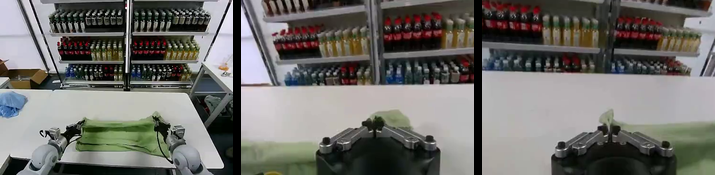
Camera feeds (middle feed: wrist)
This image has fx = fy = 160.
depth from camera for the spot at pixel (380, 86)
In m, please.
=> Estimated at 0.565 metres.
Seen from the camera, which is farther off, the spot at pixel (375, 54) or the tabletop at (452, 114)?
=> the spot at pixel (375, 54)
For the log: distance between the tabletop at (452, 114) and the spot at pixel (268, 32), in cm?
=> Around 237.1 centimetres, point to point.
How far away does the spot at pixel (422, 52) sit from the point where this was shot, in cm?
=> About 114.0 centimetres.
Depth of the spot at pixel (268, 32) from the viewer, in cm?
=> Roughly 212.6 centimetres.
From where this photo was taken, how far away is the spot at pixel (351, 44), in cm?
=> Estimated at 129.2 centimetres.
